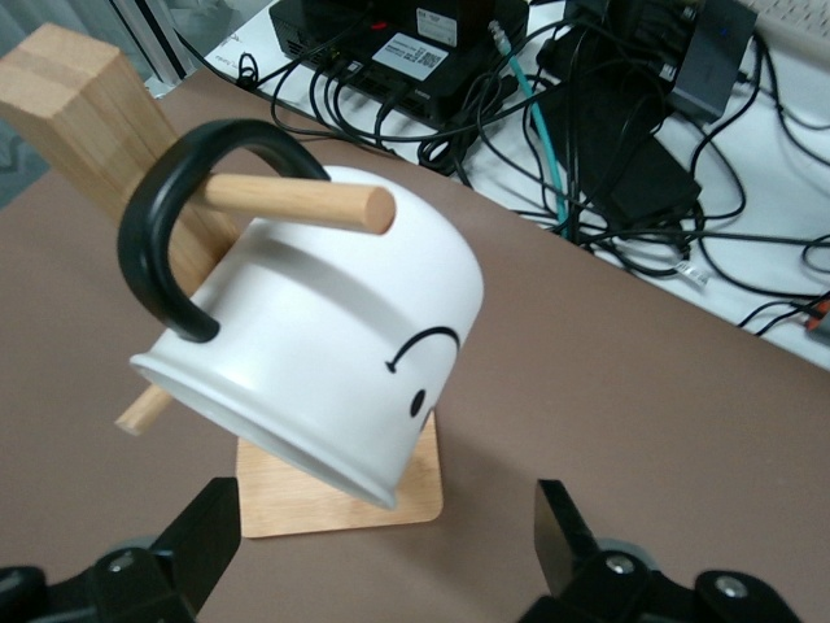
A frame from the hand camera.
Find the cup and give the pixel. (324, 364)
